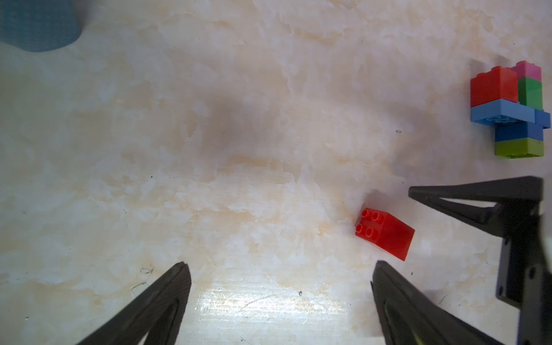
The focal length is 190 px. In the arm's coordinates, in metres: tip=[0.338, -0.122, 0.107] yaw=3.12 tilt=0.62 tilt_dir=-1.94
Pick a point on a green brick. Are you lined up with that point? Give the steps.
Green brick: at (507, 147)
Going straight down, the gripper lands at: (254, 231)
Error right in the picture ≈ 0.344 m
Error up in the picture ≈ 0.089 m
Picture right, in the arm's axes = (cos(yaw), sin(yaw)) = (cos(3.12), sin(3.12)) = (-1.000, 0.022)
Picture up, in the arm's axes = (-sin(yaw), cos(yaw)) = (-0.022, -1.000)
Move = error right · picture right + error up · picture up = 0.344 · (-1.000, 0.022) + 0.089 · (-0.022, -1.000) = (-0.346, -0.081) m
Goal = tip + move = (0.338, -0.122) + (-0.346, -0.081) = (-0.008, -0.203) m
Distance to move = √((-0.346)² + (-0.081)²) = 0.355 m
Lined up (within 0.02 m)? 0.355 ≥ 0.02, so no
